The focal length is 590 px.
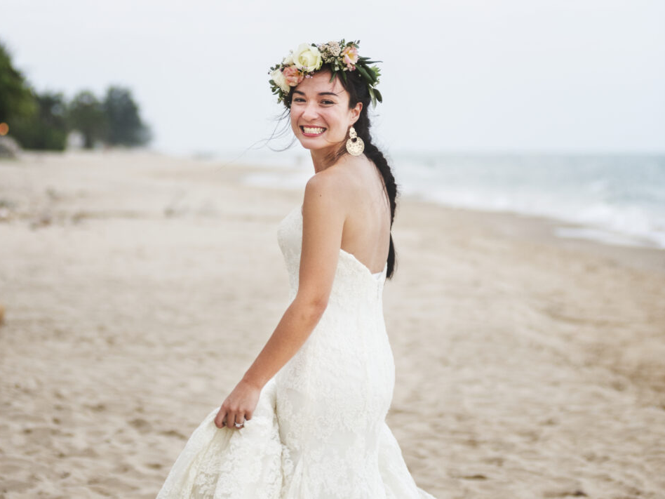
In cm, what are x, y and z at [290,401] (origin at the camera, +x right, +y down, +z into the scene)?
(-13, 48, 183)

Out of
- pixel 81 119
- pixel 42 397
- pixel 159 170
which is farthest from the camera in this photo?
pixel 81 119

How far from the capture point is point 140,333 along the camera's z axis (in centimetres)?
626

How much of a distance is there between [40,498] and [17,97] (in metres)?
32.4

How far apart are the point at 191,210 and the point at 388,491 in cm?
1461

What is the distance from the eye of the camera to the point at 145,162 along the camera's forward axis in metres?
47.0

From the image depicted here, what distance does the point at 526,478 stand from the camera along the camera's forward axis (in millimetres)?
3649

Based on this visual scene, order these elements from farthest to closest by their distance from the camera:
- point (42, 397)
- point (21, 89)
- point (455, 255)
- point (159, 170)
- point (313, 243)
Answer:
point (159, 170)
point (21, 89)
point (455, 255)
point (42, 397)
point (313, 243)

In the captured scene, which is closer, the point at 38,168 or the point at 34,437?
the point at 34,437

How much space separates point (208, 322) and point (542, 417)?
3.82 m

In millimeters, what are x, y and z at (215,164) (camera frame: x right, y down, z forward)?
(-10828, -7871, 54126)

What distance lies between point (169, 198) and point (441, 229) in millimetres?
8474

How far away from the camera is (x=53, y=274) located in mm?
8289

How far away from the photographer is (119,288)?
7926 mm

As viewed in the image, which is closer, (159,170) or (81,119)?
(159,170)

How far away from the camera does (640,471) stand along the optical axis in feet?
12.3

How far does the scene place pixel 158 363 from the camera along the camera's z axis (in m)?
5.46

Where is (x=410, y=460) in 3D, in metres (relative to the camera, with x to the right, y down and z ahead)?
(0.52, 1.39, 3.87)

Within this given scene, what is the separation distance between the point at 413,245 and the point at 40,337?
8.30 metres

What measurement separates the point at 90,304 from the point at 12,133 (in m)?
46.8

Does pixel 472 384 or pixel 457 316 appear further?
pixel 457 316

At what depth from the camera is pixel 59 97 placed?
6558 centimetres

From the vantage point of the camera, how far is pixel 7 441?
12.0 feet
